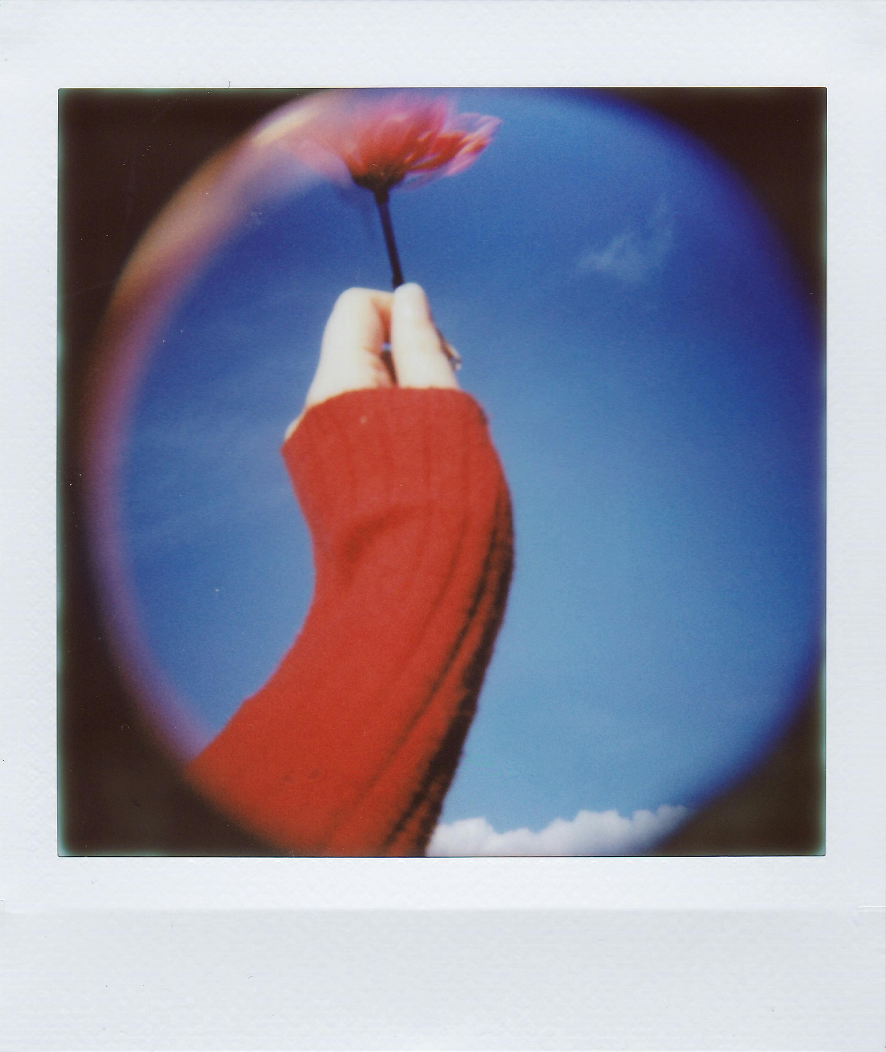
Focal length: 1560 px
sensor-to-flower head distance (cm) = 61.9
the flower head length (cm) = 8.0
